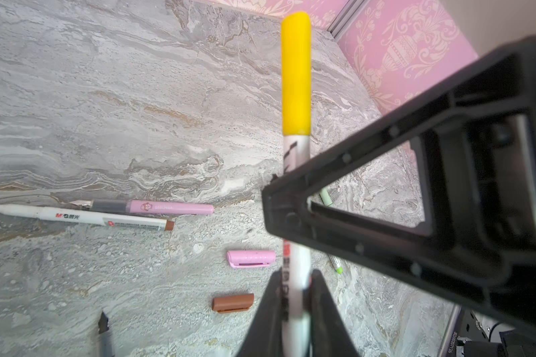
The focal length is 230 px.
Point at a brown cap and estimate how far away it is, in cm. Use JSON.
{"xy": [236, 303], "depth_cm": 23.3}
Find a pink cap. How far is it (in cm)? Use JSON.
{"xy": [245, 258], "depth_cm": 25.8}
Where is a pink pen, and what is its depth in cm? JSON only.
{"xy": [100, 205], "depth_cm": 21.0}
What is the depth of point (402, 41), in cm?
64.2
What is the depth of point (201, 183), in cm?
27.9
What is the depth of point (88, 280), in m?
0.190
